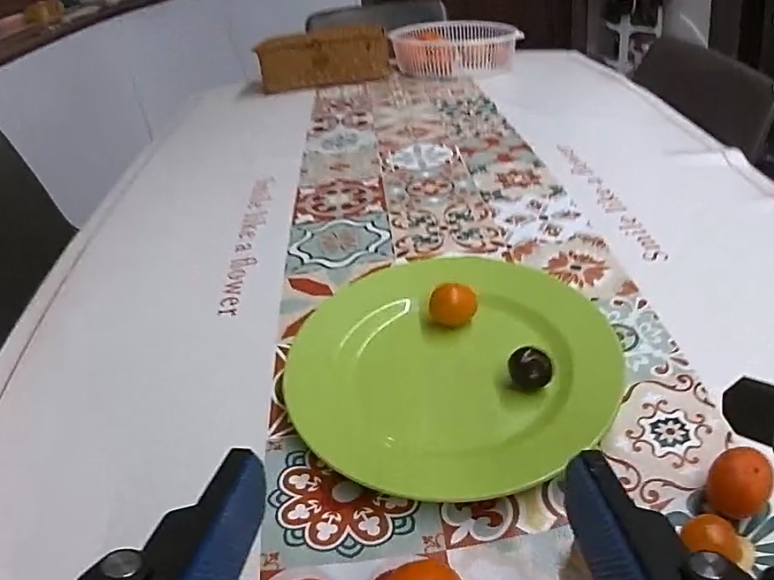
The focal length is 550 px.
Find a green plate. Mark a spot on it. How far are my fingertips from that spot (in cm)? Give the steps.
Where the fingertips would meet: pixel (414, 459), depth: about 13.1 cm
Green plate: pixel (387, 415), depth: about 33.5 cm
Forward = object depth - fingertip depth = 33.5 - 13.1 = 20.4 cm
Right of the fingertips: about -1.7 cm
Down from the fingertips: about 2.6 cm
Straight-line distance = sqrt(forward^2 + right^2 + down^2) = sqrt(20.4^2 + (-1.7)^2 + 2.6^2) = 20.6 cm
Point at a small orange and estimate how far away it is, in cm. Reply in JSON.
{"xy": [452, 304], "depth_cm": 38.4}
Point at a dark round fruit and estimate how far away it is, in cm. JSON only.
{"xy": [528, 367], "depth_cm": 33.5}
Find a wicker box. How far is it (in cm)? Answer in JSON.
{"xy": [321, 59], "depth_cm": 95.4}
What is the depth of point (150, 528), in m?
0.281
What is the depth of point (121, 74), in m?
1.607
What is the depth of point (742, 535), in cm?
24.6
